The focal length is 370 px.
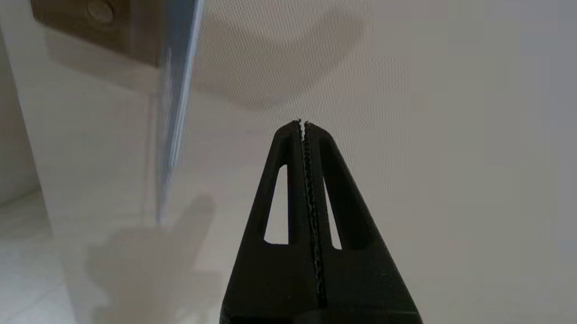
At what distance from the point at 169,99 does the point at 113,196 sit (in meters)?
0.135

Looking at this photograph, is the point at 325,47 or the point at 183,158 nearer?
the point at 325,47

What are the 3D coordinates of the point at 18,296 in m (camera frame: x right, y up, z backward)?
(-0.604, -0.301, -0.788)

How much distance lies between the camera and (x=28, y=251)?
0.844m

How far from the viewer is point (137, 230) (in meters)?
0.326

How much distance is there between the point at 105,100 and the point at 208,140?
6.6 centimetres

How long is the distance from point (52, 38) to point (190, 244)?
0.203m

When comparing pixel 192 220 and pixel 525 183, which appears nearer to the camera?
pixel 525 183

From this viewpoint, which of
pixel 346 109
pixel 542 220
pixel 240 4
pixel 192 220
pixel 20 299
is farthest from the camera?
pixel 20 299

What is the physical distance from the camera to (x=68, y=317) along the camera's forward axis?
2.609 ft

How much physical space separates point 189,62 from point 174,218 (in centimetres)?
15.7

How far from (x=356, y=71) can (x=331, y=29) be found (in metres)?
0.024

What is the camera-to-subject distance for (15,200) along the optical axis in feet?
2.942

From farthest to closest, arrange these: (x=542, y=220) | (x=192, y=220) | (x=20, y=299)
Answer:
(x=20, y=299), (x=192, y=220), (x=542, y=220)

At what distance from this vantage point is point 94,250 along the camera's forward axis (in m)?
0.377

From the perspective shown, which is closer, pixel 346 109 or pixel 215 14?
pixel 215 14

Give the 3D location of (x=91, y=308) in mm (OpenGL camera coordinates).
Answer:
(-289, -215, -525)

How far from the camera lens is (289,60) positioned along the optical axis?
174mm

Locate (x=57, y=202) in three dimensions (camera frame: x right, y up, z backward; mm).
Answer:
(-210, -37, -322)

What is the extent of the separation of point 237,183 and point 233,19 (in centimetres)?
11.8

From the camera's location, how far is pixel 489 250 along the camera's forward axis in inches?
10.08

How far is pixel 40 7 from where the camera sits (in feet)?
0.559

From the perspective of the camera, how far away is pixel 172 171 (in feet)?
0.829
